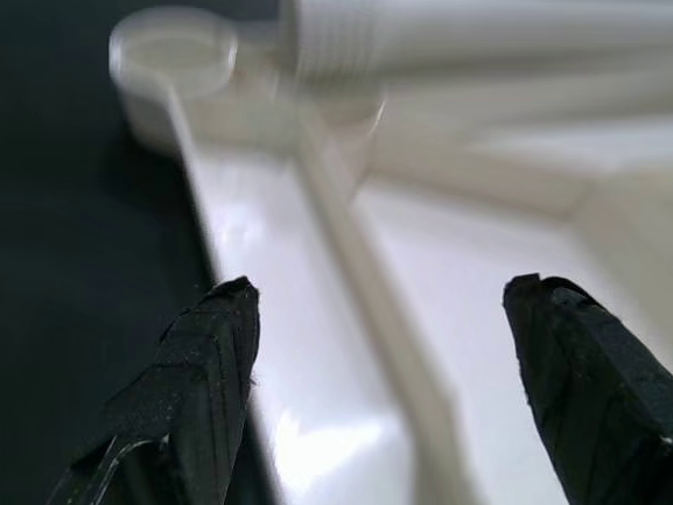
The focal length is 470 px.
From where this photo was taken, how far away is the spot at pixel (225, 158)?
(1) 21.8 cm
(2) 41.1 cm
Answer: (1)
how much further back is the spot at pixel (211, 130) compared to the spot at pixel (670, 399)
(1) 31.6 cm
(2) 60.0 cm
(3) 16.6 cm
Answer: (3)
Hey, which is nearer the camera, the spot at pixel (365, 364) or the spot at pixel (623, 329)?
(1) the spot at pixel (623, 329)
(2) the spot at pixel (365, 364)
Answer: (1)
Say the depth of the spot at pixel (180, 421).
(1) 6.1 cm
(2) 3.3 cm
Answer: (1)
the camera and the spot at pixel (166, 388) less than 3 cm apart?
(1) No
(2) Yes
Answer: (1)
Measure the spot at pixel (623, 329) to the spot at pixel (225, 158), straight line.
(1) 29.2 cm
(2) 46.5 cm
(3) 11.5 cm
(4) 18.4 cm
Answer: (4)
